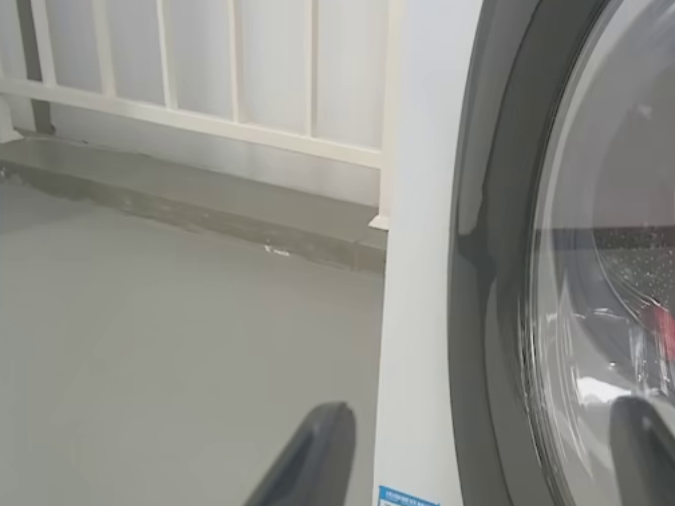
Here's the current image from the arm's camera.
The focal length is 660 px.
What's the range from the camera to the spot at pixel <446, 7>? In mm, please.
443 millimeters.
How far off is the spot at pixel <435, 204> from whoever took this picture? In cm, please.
48.6 centimeters.
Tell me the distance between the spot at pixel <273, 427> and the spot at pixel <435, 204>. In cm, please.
53.9 centimeters.
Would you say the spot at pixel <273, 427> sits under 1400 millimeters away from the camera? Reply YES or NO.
YES.
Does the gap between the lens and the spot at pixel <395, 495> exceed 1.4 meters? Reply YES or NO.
NO.
